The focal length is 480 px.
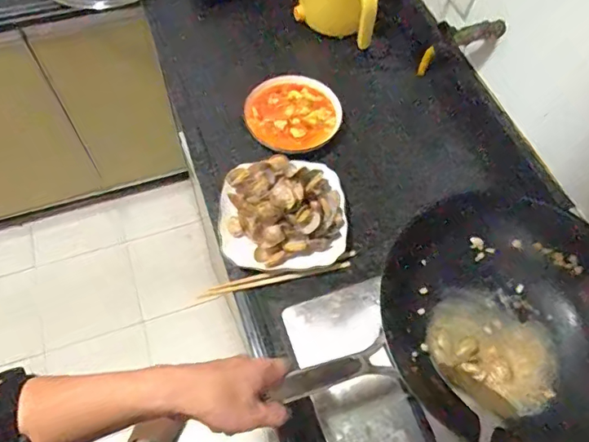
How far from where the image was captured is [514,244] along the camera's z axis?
2.202 feet

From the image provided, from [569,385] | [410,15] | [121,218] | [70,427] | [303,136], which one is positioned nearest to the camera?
[70,427]

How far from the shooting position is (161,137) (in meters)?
1.541

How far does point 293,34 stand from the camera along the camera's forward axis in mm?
1046

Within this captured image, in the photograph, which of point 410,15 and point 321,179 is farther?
point 410,15

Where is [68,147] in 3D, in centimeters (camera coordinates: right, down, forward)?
(-68.9, -22.5, 144.9)

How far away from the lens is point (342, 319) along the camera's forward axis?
702 millimetres

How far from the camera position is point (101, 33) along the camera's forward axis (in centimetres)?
113.7

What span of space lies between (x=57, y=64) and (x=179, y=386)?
3.498ft

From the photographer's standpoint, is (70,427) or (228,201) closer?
(70,427)

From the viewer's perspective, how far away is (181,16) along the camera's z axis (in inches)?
44.62

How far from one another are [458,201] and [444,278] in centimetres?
11.6

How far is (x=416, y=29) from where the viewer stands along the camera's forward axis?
0.933 metres

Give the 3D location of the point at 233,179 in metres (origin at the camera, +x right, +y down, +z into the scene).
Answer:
(-0.098, -0.067, 0.770)

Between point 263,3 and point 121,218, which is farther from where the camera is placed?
point 121,218

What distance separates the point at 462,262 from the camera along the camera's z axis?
0.675 m

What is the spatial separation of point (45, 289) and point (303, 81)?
1103 mm

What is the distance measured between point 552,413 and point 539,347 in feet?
0.270

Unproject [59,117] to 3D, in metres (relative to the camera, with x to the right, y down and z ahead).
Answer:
(-0.672, -0.297, 1.359)

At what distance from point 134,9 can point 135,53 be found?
0.152 metres

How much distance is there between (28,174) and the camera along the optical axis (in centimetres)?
144.9

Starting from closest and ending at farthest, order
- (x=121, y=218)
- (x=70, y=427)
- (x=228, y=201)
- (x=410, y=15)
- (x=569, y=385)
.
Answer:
(x=70, y=427)
(x=569, y=385)
(x=228, y=201)
(x=410, y=15)
(x=121, y=218)

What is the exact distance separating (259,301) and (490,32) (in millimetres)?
586
